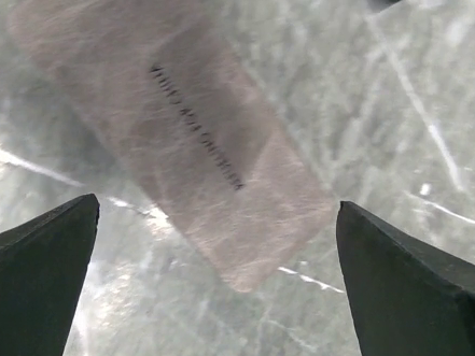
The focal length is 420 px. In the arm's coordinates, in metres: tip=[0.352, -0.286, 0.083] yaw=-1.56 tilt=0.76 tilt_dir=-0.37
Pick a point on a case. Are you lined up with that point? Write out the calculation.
Case: pixel (180, 155)
Where the gripper would land, going straight down: (191, 183)
Error right in the image ≈ -0.005 m
Error up in the image ≈ 0.012 m
Image right, in the arm's axes = (cos(yaw), sin(yaw)) = (cos(-1.56), sin(-1.56)) = (0.011, -1.000)
Image up, in the arm's axes = (-sin(yaw), cos(yaw)) = (1.000, 0.011)
Move = error right * image right + error up * image up = -0.005 * (0.011, -1.000) + 0.012 * (1.000, 0.011) = (0.012, 0.005) m
New position = tip + move = (0.352, -0.286) + (0.012, 0.005) = (0.364, -0.281) m
Length of the move = sqrt(0.012^2 + 0.005^2) = 0.013 m
Lined up (within 0.02 m)? 0.013 < 0.02, so yes
